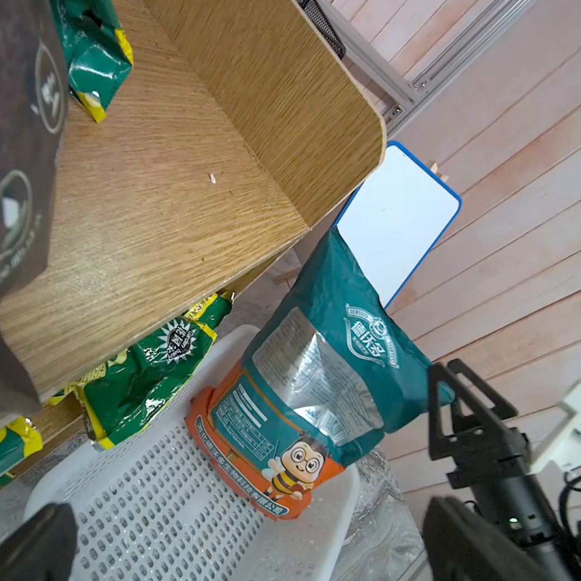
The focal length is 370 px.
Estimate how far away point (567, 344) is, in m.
0.60
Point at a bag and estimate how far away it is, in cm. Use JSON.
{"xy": [324, 384], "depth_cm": 39.1}
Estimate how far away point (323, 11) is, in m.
0.47
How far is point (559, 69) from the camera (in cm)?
58.2
